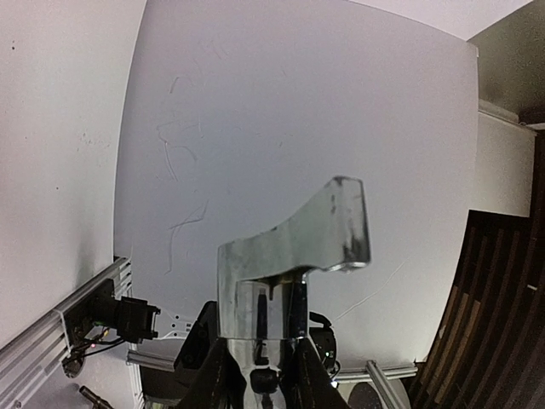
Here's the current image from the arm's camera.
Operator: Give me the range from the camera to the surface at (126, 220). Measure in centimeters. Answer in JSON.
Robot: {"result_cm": 67.2}
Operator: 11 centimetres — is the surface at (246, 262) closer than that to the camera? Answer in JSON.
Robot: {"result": true}
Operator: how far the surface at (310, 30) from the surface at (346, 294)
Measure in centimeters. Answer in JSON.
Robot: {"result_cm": 69.0}
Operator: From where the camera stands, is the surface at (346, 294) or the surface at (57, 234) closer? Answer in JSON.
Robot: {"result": "surface at (57, 234)"}
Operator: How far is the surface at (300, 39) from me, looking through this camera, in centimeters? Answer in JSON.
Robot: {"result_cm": 64.6}
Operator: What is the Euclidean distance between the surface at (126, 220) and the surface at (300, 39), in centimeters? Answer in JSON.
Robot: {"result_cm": 62.7}
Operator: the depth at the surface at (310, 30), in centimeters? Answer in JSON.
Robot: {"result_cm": 64.3}
